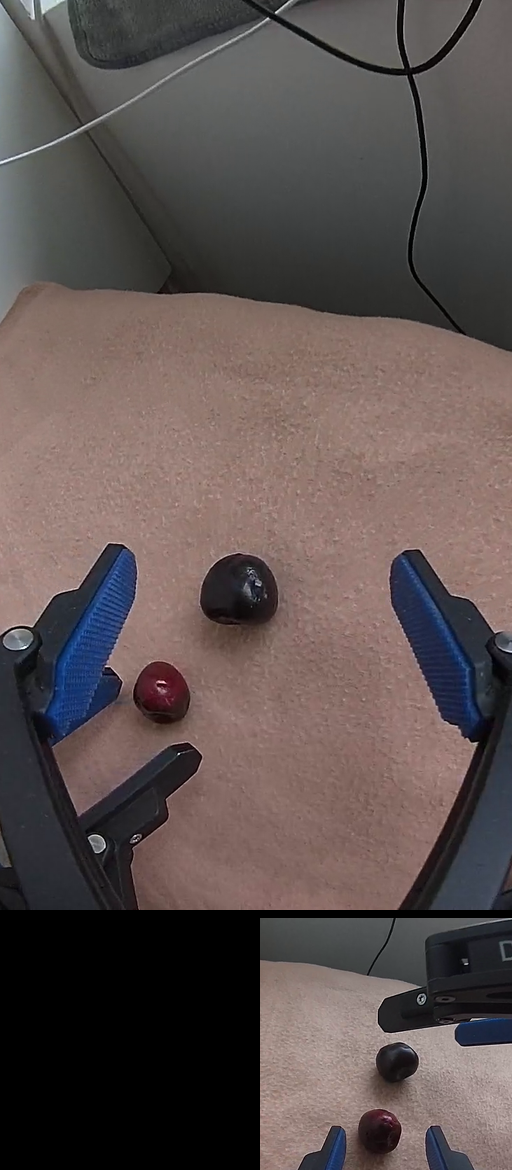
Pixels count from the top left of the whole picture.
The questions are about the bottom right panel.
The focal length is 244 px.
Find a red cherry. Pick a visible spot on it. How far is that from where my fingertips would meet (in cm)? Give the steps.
Where the fingertips would meet: pixel (385, 1133), depth ~ 13.1 cm
Red cherry: pixel (379, 1131), depth ~ 12.5 cm
Ahead = object depth - fingertip depth = 12.5 - 13.1 = -0.6 cm
Right of the fingertips ~ -0.3 cm
Down from the fingertips ~ -0.3 cm
Total distance = sqrt(ahead**2 + right**2 + down**2) = sqrt((-0.6)**2 + (-0.3)**2 + (-0.3)**2) = 0.7 cm
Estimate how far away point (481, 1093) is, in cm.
19.0
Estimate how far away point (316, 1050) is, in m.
0.16
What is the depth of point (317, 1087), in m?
0.15
